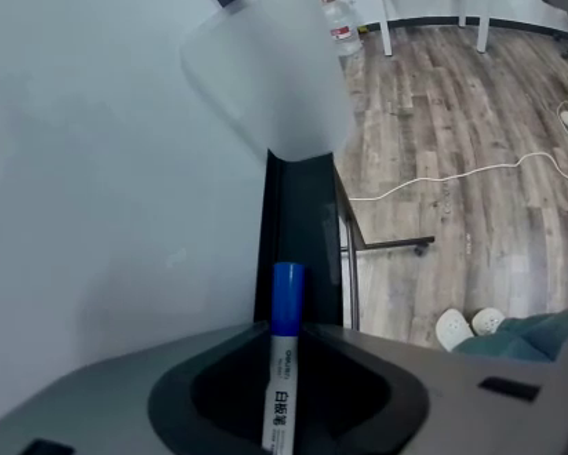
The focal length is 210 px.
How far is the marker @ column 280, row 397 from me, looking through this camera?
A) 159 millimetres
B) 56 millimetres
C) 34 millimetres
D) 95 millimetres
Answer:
D
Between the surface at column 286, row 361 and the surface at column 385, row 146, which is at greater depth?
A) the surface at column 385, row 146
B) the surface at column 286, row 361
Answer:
A
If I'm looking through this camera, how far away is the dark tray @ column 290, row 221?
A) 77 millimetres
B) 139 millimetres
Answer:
B
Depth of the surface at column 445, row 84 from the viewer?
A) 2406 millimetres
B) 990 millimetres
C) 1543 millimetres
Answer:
B
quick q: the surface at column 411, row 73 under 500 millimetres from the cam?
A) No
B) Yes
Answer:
A
